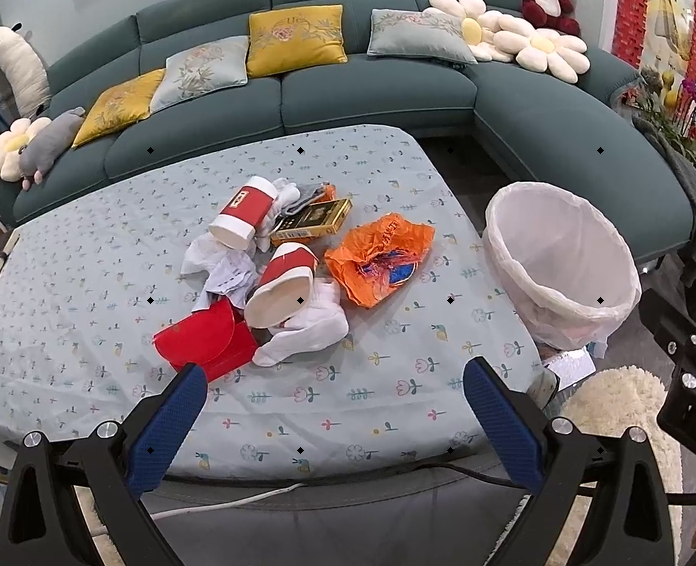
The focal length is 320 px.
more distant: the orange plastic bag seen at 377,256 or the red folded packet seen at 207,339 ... The orange plastic bag.
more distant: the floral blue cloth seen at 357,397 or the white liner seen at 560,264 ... The white liner.
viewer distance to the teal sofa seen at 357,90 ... 89.0 cm.
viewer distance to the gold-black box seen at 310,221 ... 35.6 cm.
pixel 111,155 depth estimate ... 84.8 cm.
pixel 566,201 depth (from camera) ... 40.6 cm.
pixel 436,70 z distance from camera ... 92.6 cm.
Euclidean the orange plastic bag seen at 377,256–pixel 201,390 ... 28.6 cm.
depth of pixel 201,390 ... 10.3 cm.
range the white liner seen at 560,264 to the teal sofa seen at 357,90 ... 80.6 cm.
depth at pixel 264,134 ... 91.4 cm.
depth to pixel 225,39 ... 99.5 cm.
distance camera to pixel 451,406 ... 26.8 cm.
